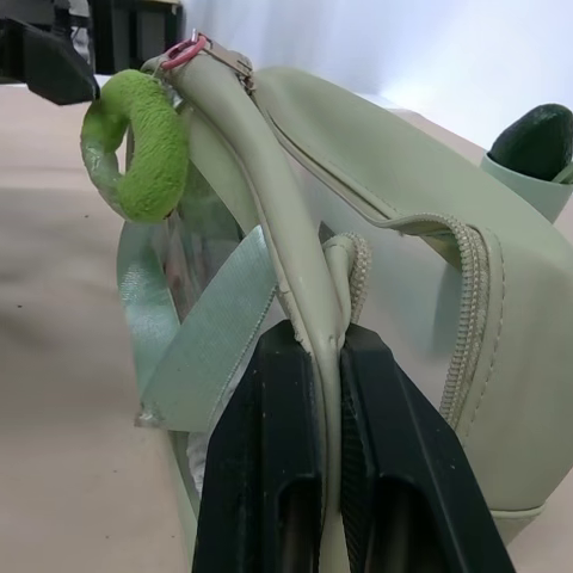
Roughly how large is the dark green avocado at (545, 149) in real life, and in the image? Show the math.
True size ≈ 4.8 cm
Edges: (517, 121), (563, 167)
Size in the image = √((563 − 517)² + (167 − 121)²) = 65 px
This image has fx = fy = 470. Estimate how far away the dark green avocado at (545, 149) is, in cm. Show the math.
Distance = focal length × true size ÷ size in the image = 470 × 4.8 ÷ 65 = 34.7 cm
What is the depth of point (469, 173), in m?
0.124
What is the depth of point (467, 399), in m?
0.093
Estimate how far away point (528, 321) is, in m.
0.094
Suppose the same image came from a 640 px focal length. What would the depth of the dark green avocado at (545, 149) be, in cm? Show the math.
Distance = focal length × true size ÷ size in the image = 640 × 4.8 ÷ 65 = 47.3 cm
